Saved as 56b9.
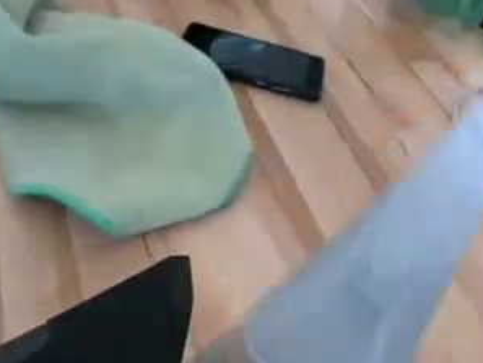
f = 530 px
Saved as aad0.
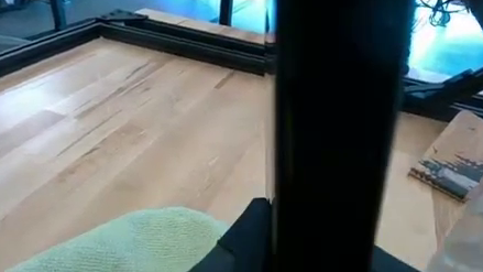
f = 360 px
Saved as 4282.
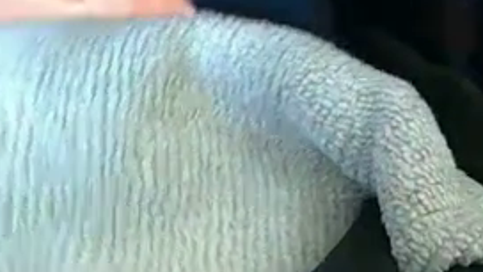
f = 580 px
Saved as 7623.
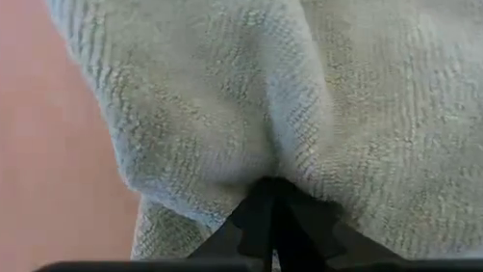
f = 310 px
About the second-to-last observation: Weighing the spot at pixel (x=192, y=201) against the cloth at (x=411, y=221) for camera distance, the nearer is the cloth at (x=411, y=221).
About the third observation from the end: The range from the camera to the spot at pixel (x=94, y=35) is 58 cm.
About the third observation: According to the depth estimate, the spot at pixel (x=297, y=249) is 10 cm from the camera.
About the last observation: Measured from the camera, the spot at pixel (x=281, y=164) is 10 cm away.
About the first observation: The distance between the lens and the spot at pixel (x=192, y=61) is 45 cm.
